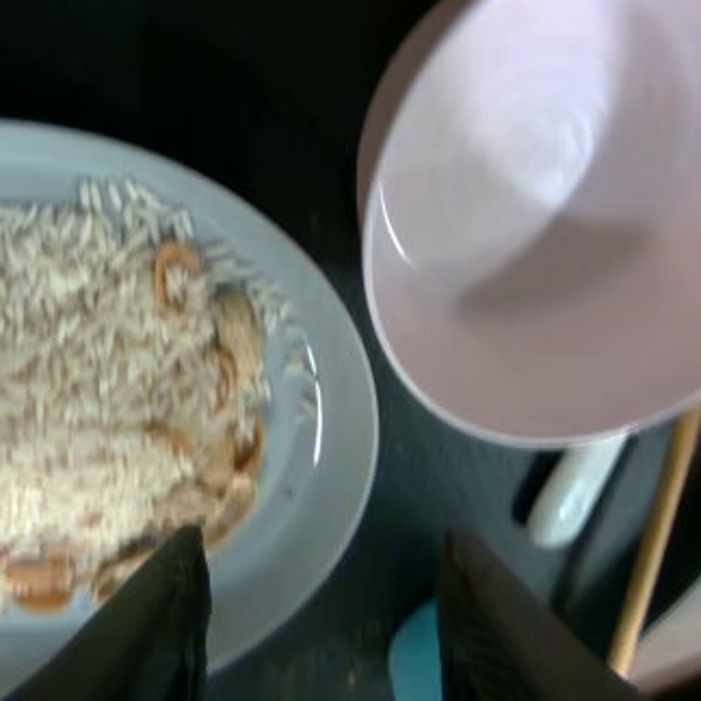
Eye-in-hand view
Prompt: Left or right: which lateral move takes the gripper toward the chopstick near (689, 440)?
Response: right

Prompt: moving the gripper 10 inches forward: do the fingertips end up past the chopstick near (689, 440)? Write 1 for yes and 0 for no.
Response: 1

